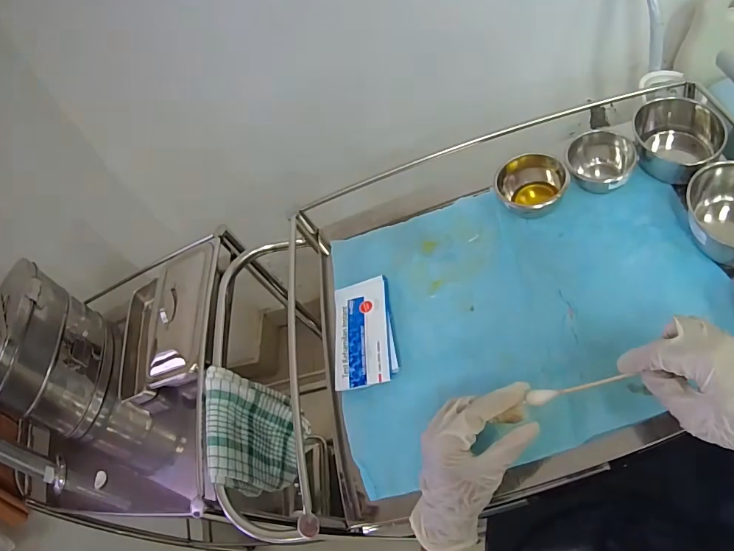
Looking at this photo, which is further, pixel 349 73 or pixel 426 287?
pixel 349 73

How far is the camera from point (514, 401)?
1.114 feet

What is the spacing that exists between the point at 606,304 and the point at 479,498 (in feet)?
0.743

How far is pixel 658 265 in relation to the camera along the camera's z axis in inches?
15.29

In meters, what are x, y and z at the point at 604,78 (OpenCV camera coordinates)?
(0.495, -0.439, 0.818)

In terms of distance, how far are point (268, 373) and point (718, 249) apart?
149.1cm

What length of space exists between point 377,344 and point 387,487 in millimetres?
151

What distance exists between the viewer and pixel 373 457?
43.0 centimetres

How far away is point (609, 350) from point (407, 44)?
89.2 centimetres

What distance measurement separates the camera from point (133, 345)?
0.719 meters

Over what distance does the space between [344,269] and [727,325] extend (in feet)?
1.466

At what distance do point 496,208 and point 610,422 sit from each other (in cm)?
28.6

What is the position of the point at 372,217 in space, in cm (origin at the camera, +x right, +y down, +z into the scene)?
(0.7, -8.0, 63.1)

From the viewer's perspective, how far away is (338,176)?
118.2cm

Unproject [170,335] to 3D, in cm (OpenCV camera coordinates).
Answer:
(-28.9, 8.4, 60.6)

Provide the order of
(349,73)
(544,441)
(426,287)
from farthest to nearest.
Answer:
(349,73)
(426,287)
(544,441)

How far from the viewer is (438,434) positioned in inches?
13.26

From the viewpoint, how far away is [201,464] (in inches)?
18.99

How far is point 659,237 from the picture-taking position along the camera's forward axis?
1.329 feet

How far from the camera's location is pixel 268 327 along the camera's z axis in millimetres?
1585

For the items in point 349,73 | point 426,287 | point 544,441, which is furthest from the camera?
point 349,73

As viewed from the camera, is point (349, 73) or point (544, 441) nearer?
point (544, 441)
